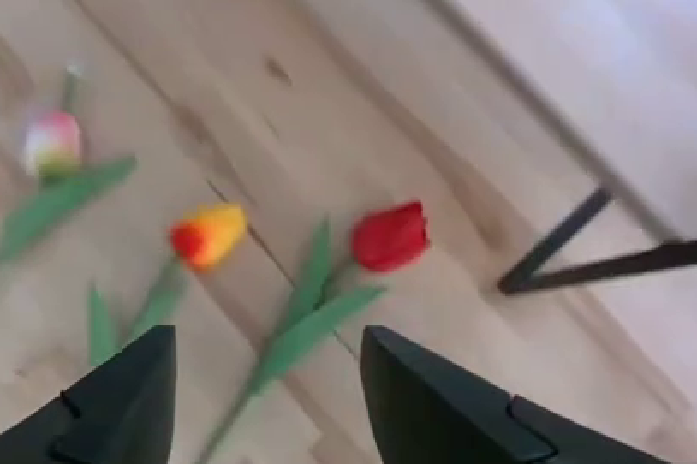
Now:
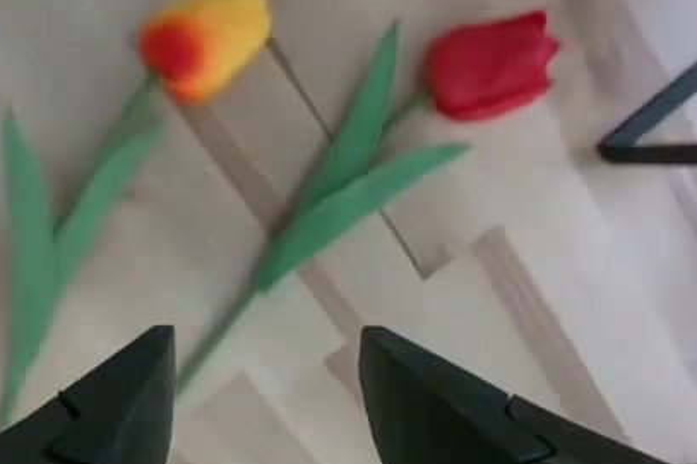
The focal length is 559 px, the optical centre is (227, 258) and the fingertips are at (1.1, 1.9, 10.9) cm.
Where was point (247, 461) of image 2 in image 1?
out of view
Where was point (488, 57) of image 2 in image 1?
[386, 230]
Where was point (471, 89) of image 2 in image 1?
[378, 250]
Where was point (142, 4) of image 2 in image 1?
[173, 216]
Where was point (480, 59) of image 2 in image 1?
[381, 231]
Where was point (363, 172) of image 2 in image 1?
[317, 306]
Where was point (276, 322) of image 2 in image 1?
[268, 417]
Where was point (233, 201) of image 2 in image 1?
[233, 332]
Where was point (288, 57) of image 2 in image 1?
[265, 241]
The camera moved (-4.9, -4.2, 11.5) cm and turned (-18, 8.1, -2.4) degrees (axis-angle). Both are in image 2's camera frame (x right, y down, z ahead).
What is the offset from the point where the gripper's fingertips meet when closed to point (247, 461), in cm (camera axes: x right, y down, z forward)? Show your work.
Same point in image 1: out of view, so can't triangulate
Estimated depth ≈ 26.7 cm
Right of the camera = (x − centre x) × depth ÷ focal length = (247 − 227) × 26.7 ÷ 559 = 1.0 cm
Down from the camera = (y − centre y) × depth ÷ focal length = (461 − 258) × 26.7 ÷ 559 = 9.7 cm
From the fingertips = (right, down, depth) − fingertips = (1.0, 9.7, 26.7) − (1.1, 1.9, 10.9) = (-0.1, 7.8, 15.8) cm
Between the fingers? no
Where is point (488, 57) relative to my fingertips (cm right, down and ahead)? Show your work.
Same point in image 1: (386, 230)
Lens distortion: small
With the camera's turn undone = (386, 230) rotated by (18, -8.1, 2.4) degrees = (315, 54)
Parallax in x = 315 − 488 = -173 px
Pixels from centre = 315 − 227 = 88 px
Depth = (focal length × move right − pixels from centre × move ahead) ÷ parallax = (559 × (-4.9) − 88 × 11.5) ÷ (-173) = (-2739.1 − 1012) ÷ (-173) = -3751.1 ÷ (-173) = 21.7 cm
Right of the camera ≈ 10.3 cm
Down from the camera ≈ -7.9 cm
From the fingertips = (right, down, depth) − fingertips = (10.3, -7.9, 21.7) − (1.1, 1.9, 10.9) = (9.2, -9.8, 10.8) cm
Between the fingers? no
